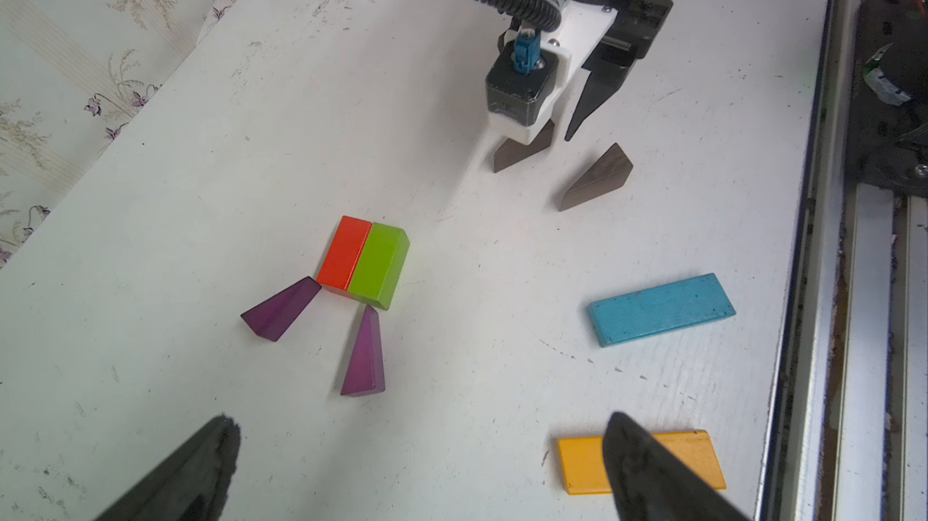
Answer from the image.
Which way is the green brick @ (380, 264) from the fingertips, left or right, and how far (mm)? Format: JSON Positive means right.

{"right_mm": -32}

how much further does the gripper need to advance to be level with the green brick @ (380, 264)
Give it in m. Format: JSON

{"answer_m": 0.192}

